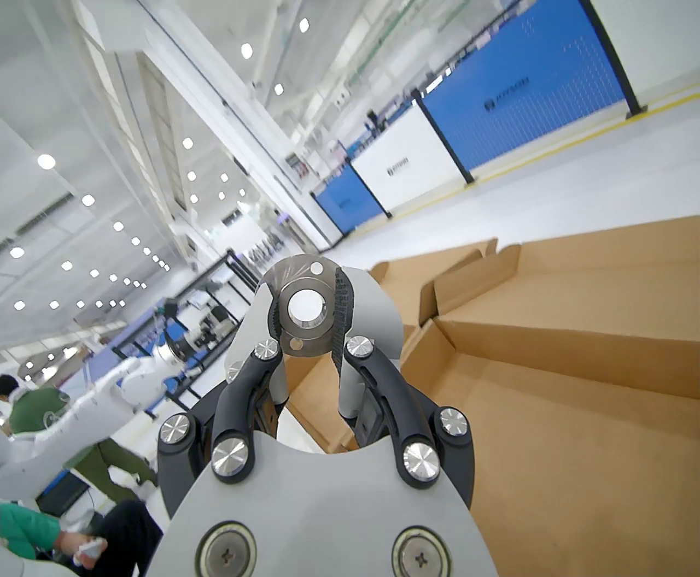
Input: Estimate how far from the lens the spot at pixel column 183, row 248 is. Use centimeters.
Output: 524.6
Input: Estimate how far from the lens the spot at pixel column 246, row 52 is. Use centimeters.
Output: 391.3
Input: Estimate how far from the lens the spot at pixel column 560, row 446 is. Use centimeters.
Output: 22.7
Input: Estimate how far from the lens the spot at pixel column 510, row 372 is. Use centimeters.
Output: 31.2
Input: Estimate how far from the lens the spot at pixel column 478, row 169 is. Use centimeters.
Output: 301.0
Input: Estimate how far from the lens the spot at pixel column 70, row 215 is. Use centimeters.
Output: 370.2
